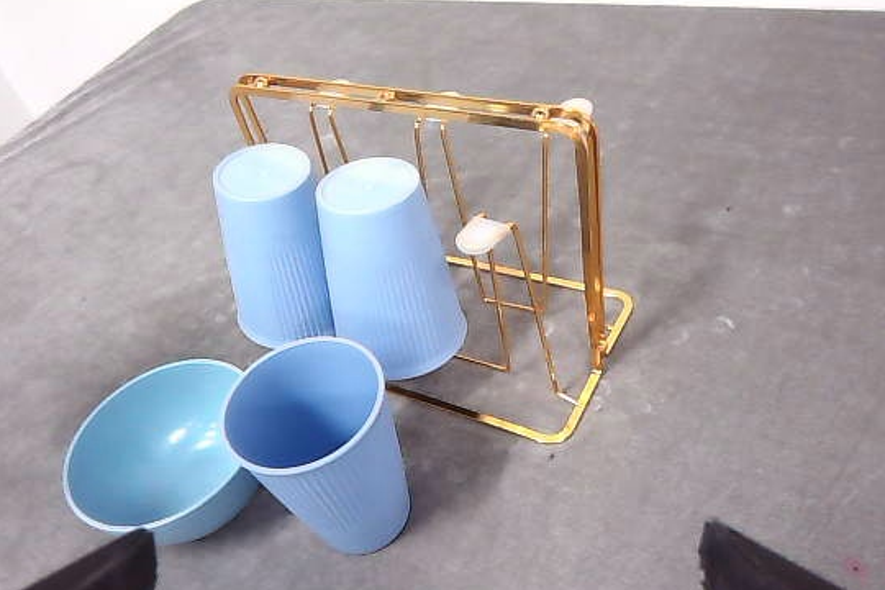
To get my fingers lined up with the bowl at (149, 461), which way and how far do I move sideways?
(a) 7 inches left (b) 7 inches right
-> a
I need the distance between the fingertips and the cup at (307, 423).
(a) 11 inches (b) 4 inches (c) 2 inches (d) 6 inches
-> a
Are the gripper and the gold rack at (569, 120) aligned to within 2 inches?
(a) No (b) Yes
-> a
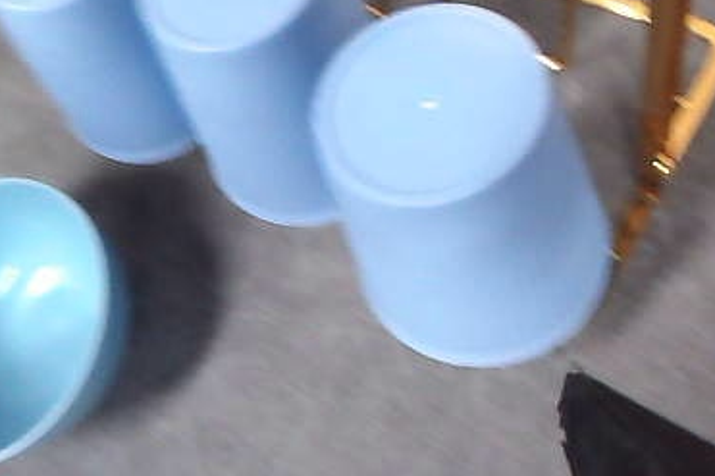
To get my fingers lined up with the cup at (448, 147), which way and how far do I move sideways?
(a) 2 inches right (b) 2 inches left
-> a
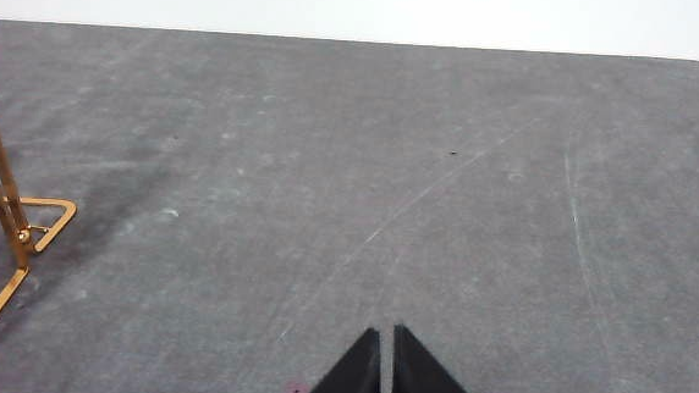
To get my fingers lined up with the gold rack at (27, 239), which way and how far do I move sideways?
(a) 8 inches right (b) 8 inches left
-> b
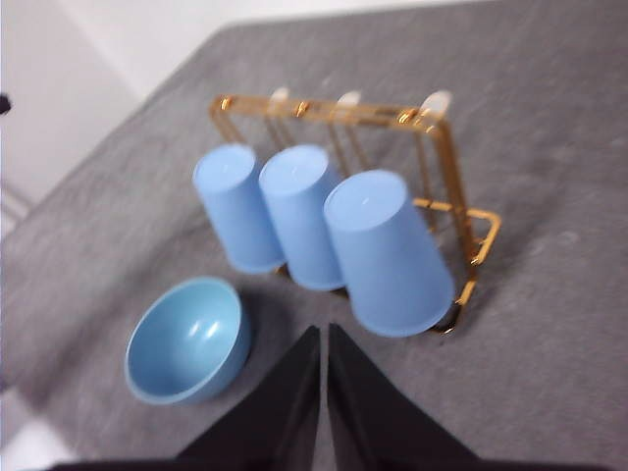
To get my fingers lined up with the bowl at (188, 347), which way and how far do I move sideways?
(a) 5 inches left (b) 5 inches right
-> a
